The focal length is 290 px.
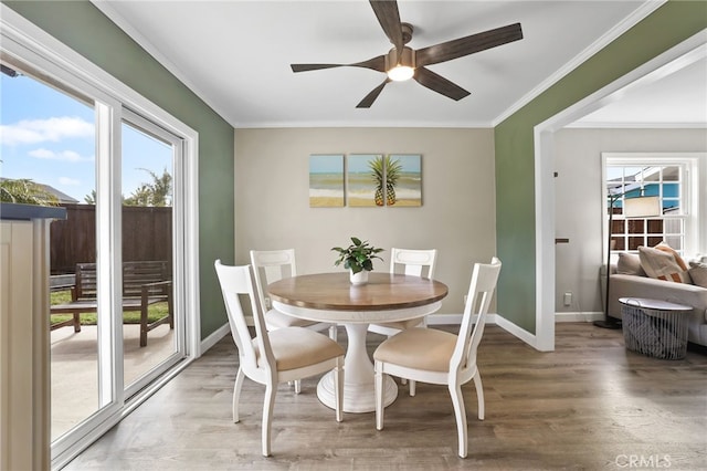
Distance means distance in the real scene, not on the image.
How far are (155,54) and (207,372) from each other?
245 cm

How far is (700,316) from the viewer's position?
260 cm

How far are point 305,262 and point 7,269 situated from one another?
2.92 m

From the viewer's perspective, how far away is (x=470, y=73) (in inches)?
97.6

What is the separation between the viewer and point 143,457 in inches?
58.6

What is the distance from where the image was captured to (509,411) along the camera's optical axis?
1.83 m

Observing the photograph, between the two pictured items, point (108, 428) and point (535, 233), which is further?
point (535, 233)

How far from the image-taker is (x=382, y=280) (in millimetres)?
2215

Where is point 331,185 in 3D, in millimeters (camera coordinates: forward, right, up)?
(3525, -261, 608)

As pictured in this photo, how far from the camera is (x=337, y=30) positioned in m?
1.93

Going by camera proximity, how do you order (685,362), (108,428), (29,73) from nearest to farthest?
(29,73), (108,428), (685,362)

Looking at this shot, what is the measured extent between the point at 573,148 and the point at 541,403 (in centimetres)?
315

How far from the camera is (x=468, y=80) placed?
2.60 metres

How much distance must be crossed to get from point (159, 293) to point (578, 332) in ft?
13.8

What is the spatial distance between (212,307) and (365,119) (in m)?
2.69

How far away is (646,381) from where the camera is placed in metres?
2.18

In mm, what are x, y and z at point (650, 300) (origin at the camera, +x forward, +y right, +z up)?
(2834, 2885, -629)

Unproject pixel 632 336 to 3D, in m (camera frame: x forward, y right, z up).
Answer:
(2.70, 2.59, -0.94)

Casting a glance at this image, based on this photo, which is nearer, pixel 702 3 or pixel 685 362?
pixel 702 3

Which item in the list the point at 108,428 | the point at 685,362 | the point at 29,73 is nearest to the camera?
the point at 29,73

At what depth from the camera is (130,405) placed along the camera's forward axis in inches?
74.4

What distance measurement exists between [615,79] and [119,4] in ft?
10.4

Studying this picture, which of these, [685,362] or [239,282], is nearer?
[239,282]
